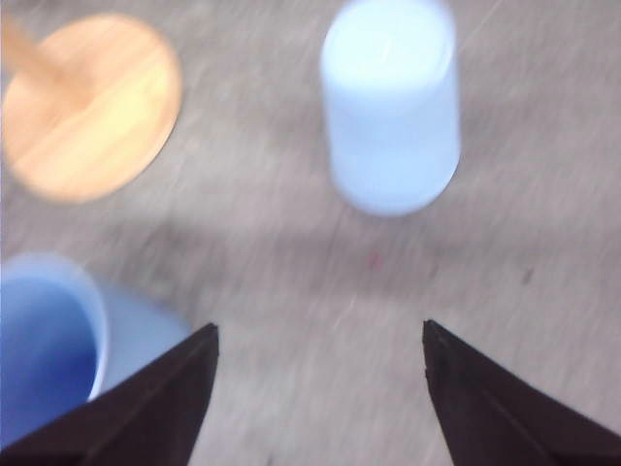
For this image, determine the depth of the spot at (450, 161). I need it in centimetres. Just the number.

26.4

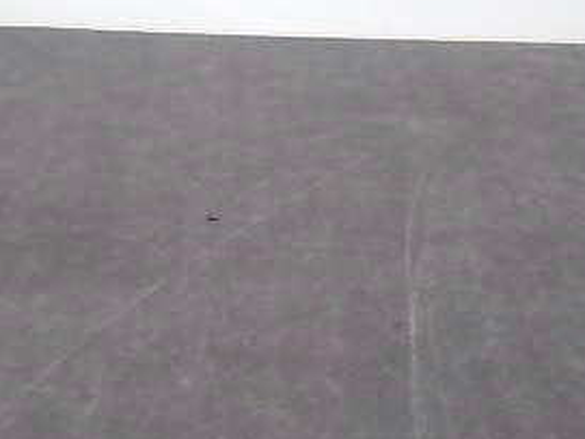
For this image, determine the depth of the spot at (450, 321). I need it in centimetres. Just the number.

40.1

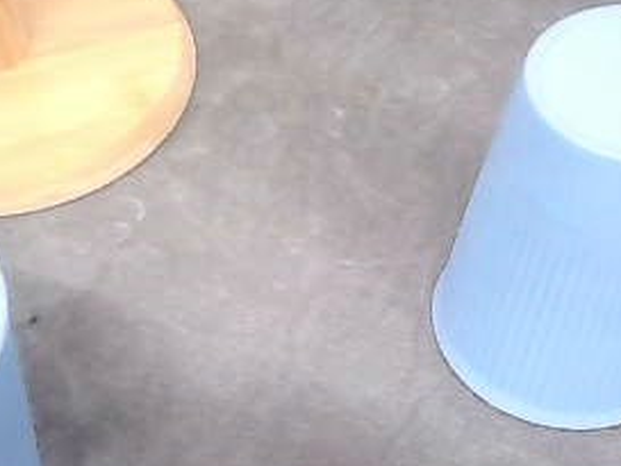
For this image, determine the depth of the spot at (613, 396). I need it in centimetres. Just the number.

31.3

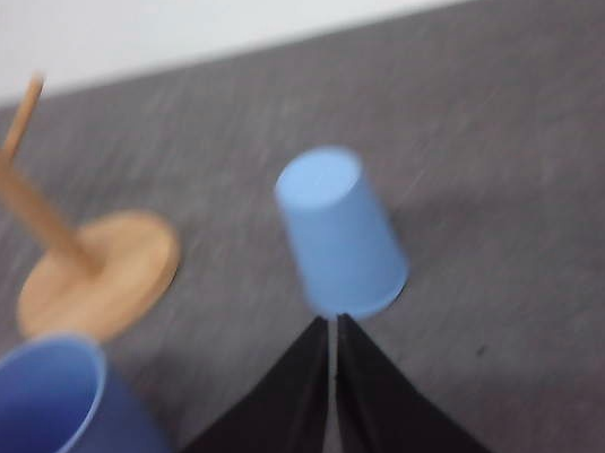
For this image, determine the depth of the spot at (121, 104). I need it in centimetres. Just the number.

73.7

